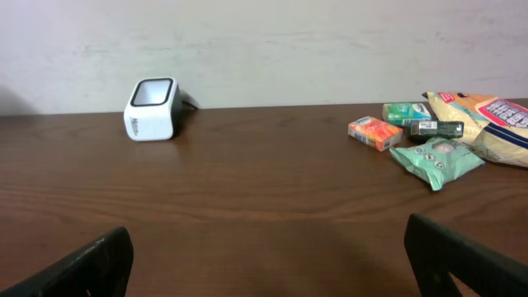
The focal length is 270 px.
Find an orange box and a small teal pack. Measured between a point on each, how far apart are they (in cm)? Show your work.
Orange box: at (374, 132), depth ≈ 42.8 cm
Small teal pack: at (400, 114), depth ≈ 47.4 cm
Gap in the image plane ≈ 7.4 cm
Depth gap = 47.4 − 42.8 = 4.6 cm
Total distance = √(gap in the image plane² + depth gap²) = √(7.4² + 4.6²) = 8.7 cm
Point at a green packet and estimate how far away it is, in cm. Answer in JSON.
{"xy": [439, 160], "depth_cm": 35.3}
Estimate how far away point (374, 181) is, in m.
0.373
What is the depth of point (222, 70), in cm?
57.5
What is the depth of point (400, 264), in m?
0.264
